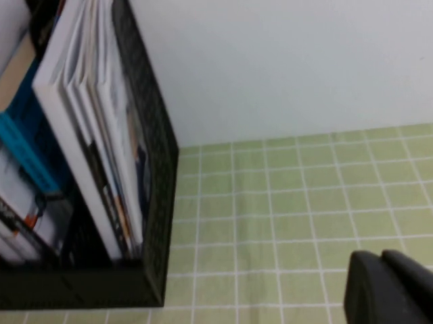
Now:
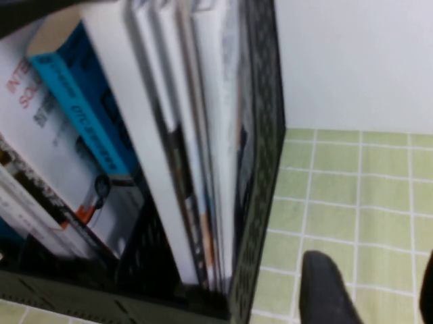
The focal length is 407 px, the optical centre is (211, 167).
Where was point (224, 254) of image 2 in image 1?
[134, 227]
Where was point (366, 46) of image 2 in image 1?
[216, 82]
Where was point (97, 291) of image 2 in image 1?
[48, 273]
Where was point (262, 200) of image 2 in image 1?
[164, 198]
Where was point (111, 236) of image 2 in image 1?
[52, 239]
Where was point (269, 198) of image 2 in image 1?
[171, 199]
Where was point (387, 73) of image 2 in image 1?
[236, 98]
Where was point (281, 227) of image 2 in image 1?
[182, 218]
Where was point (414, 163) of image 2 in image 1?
[268, 157]
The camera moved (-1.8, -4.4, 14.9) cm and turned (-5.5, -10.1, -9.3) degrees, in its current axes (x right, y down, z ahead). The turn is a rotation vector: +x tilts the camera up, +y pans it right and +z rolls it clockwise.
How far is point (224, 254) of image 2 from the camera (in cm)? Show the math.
Match in image 1: (134, 227)
Lens distortion: small
With the camera's turn undone = (134, 227) rotated by (5.5, 10.1, 9.3) degrees = (201, 180)
Disparity in y = 180 - 254 = -74 px
Pixels from centre = 180 - 167 = 13 px
Depth = (focal length * move down - pixels from centre * move ahead) / disparity = (407 * (-4.4) - 13 * 14.9) / (-74) = (-1790.8 - 193.7) / (-74) = -1984.5 / (-74) = 26.8 cm
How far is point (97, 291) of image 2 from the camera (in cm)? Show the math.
Match in image 1: (48, 273)
Lens distortion: small
With the camera's turn undone = (48, 273) rotated by (5.5, 10.1, 9.3) degrees = (118, 208)
Disparity in y = 208 - 291 = -83 px
Pixels from centre = 208 - 167 = 41 px
Depth = (focal length * move down - pixels from centre * move ahead) / disparity = (407 * (-4.4) - 41 * 14.9) / (-83) = (-1790.8 - 610.9) / (-83) = -2401.7 / (-83) = 28.9 cm
